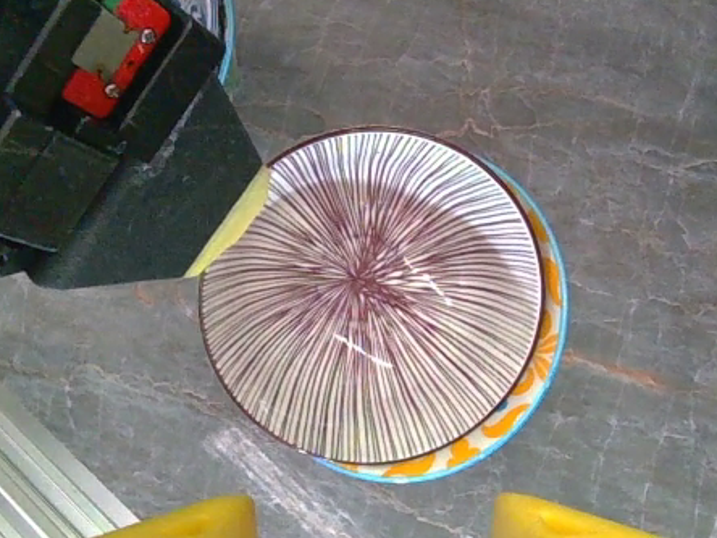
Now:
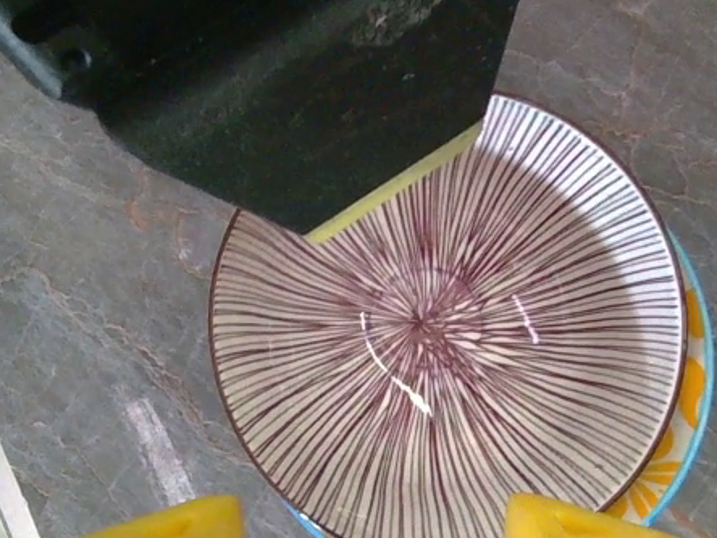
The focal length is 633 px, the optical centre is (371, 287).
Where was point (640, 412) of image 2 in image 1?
[524, 312]
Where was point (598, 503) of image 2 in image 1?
[510, 381]
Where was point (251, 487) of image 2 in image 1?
[300, 460]
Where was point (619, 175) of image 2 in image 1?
[451, 150]
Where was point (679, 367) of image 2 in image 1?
[537, 269]
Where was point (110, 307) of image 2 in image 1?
[152, 370]
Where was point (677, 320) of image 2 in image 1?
[526, 237]
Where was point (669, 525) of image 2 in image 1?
[604, 375]
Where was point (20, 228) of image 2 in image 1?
[65, 338]
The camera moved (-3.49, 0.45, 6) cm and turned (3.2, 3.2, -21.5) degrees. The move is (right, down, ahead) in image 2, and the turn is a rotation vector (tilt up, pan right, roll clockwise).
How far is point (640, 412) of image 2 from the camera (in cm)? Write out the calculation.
In image 1: (524, 312)
Lens distortion: small
With the camera's turn undone = (524, 312) rotated by (-3.2, -3.2, 21.5) degrees = (463, 394)
Disparity in x = 463 - 640 = -177 px
Pixels from centre = 463 - 371 = 92 px
Depth = (focal length × move right - pixels from centre × move ahead) / disparity = (633 × (-3.49) - 92 × 6) / (-177) = (-2209.17 - 552) / (-177) = -2761.17 / (-177) = 15.6 cm
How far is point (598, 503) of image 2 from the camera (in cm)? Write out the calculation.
In image 1: (510, 381)
Lens distortion: small
With the camera's turn undone = (510, 381) rotated by (-3.2, -3.2, 21.5) degrees = (425, 454)
Disparity in x = 425 - 598 = -173 px
Pixels from centre = 425 - 371 = 54 px
Depth = (focal length × move right - pixels from centre × move ahead) / disparity = (633 × (-3.49) - 54 × 6) / (-173) = (-2209.17 - 324) / (-173) = -2533.17 / (-173) = 14.6 cm
